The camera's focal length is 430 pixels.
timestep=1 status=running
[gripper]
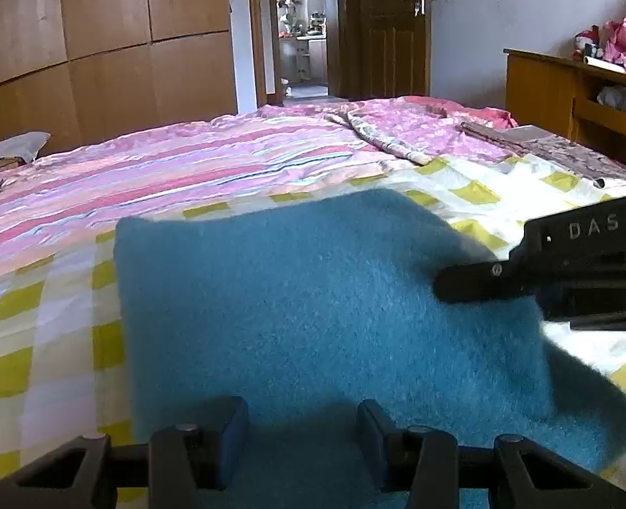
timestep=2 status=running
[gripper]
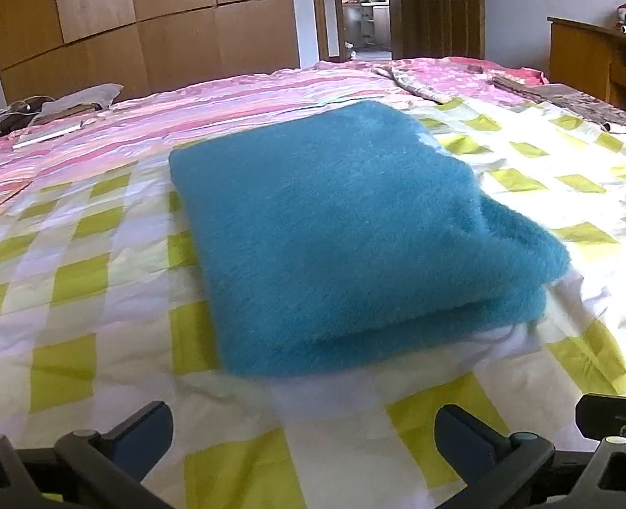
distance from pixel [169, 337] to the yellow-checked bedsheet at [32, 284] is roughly 181 millimeters
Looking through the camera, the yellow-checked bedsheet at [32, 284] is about 330 millimeters away.
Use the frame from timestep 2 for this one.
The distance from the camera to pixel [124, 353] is 253 millimeters.
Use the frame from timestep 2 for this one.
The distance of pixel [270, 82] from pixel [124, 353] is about 940 millimeters.
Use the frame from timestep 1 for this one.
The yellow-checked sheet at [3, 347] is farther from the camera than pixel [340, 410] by 137 millimeters.
